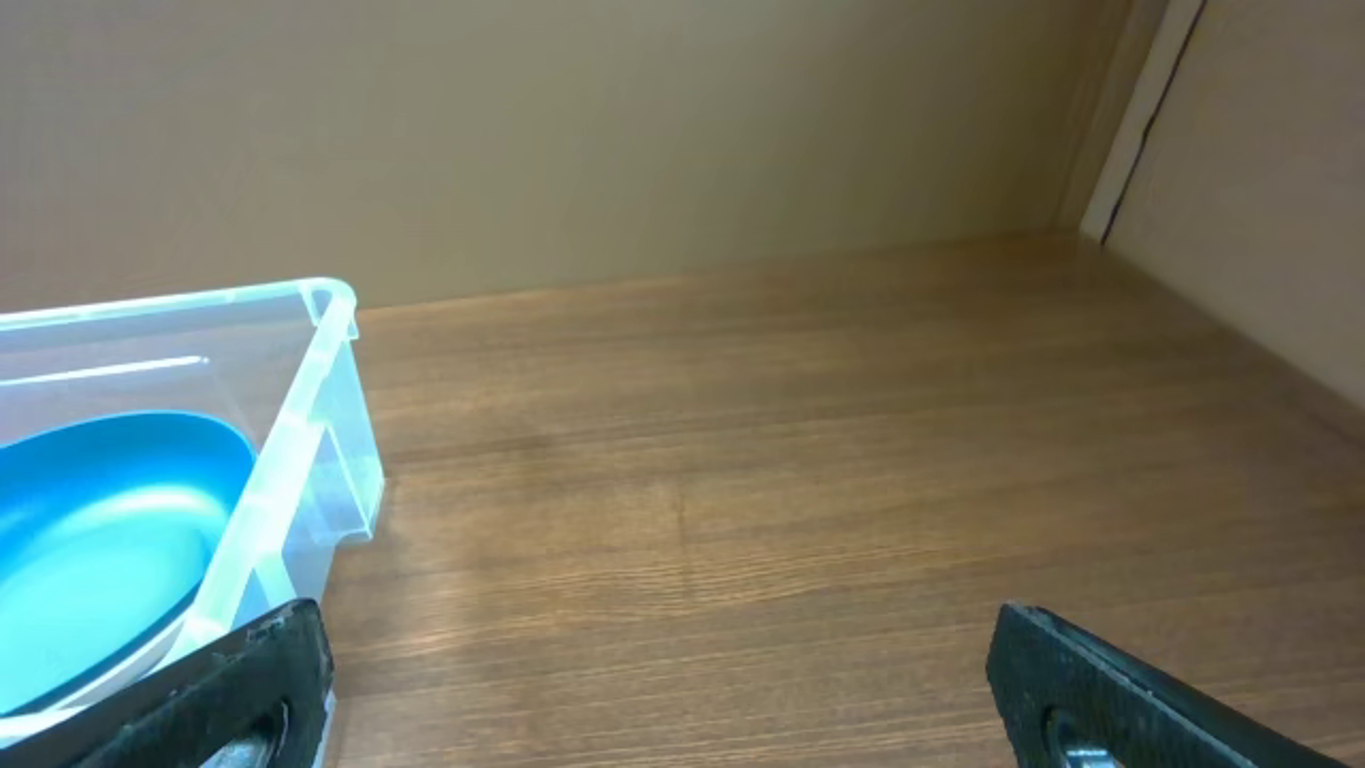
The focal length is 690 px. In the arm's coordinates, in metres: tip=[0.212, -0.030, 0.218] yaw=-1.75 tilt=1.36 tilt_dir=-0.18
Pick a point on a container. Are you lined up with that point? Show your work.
Container: pixel (235, 355)
Going straight down, the gripper lands: below the image
Offset right in the image ≈ -0.273 m
Offset up in the image ≈ 0.287 m
Image right, in the arm's axes = (cos(yaw), sin(yaw)) = (cos(-1.75), sin(-1.75)) = (-0.178, -0.984)
Image up, in the arm's axes = (-sin(yaw), cos(yaw)) = (0.984, -0.178)
Move = offset right × image right + offset up × image up = -0.273 × (-0.178, -0.984) + 0.287 × (0.984, -0.178) = (0.331, 0.218) m
Goal = tip + move = (0.212, -0.030) + (0.331, 0.218) = (0.543, 0.188) m
Length of the move = √(0.331² + 0.218²) = 0.396 m
Lined up (within 0.02 m)? 0.396 ≥ 0.02, so no
